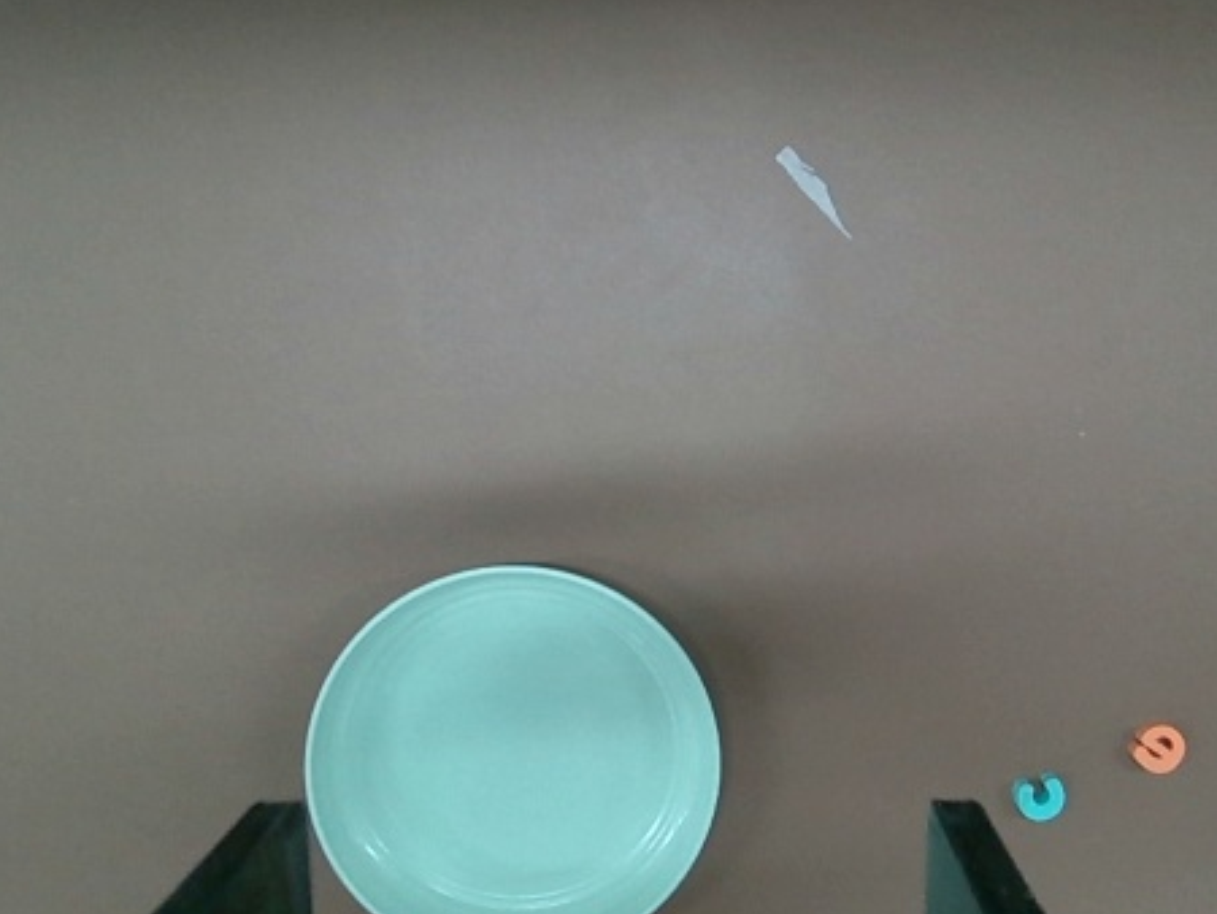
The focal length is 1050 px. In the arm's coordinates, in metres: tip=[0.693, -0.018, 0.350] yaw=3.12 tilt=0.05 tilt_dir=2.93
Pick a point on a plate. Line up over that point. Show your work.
Plate: at (512, 742)
Where the gripper would land: (635, 485)
Offset right in the picture ≈ -0.063 m
Offset up in the picture ≈ -0.126 m
Picture right, in the arm's axes = (cos(yaw), sin(yaw)) = (cos(3.12), sin(3.12)) = (-1.000, 0.022)
Picture up, in the arm's axes = (-sin(yaw), cos(yaw)) = (-0.022, -1.000)
Move = offset right × picture right + offset up × picture up = -0.063 × (-1.000, 0.022) + (-0.126) × (-0.022, -1.000) = (0.066, 0.125) m
New position = tip + move = (0.693, -0.018) + (0.066, 0.125) = (0.759, 0.107) m
Length of the move = √(0.066² + 0.125²) = 0.141 m
Lined up before the move (within 0.02 m)? 0.141 ≥ 0.02, so no
